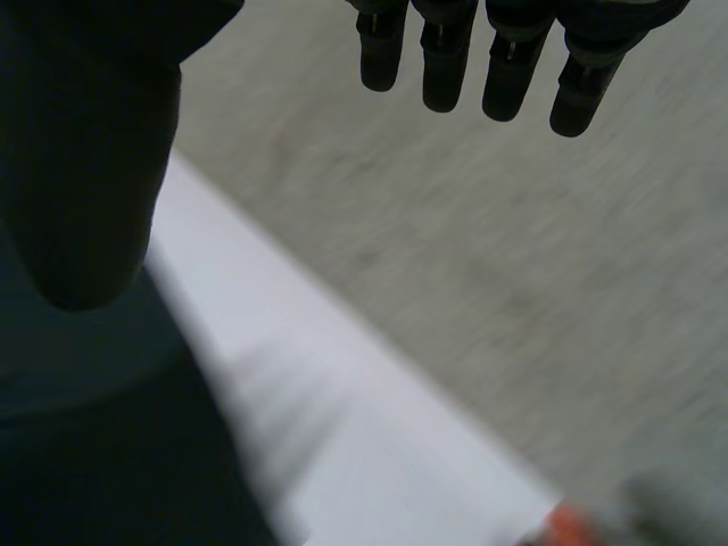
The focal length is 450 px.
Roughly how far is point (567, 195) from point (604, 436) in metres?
0.31

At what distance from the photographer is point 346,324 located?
577mm

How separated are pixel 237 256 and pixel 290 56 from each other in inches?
11.27

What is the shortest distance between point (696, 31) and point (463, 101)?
0.837ft

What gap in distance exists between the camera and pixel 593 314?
0.55 m

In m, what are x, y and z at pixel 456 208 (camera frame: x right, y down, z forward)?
(0.123, -0.077, 0.569)

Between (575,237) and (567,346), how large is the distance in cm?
13.6

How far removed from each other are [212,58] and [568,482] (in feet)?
2.45

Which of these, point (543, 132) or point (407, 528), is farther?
point (543, 132)

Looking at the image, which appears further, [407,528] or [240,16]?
[240,16]

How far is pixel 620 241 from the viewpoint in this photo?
1.736 feet

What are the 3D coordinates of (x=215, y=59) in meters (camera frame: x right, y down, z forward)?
(-0.201, -0.292, 0.620)

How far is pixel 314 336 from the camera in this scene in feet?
1.58

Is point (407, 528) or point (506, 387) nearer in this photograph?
point (407, 528)

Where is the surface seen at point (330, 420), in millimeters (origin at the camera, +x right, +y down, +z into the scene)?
(-25, 126, 375)

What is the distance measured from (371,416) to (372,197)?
288 millimetres

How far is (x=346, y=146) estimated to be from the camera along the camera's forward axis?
1.944ft

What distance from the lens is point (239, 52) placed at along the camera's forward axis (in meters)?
0.61

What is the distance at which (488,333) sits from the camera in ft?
1.90

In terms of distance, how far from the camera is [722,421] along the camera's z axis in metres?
0.53

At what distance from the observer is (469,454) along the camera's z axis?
1.676 feet
